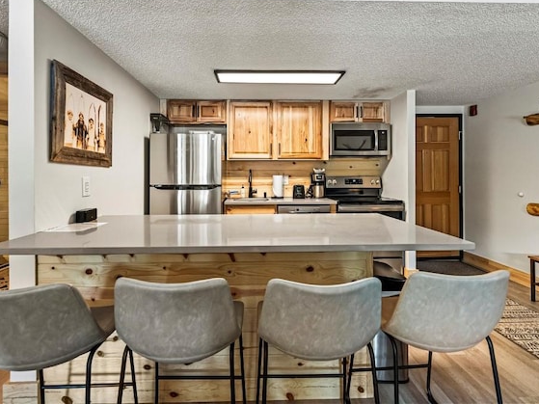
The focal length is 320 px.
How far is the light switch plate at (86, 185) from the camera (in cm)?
227.1
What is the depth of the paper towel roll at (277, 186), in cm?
435.9
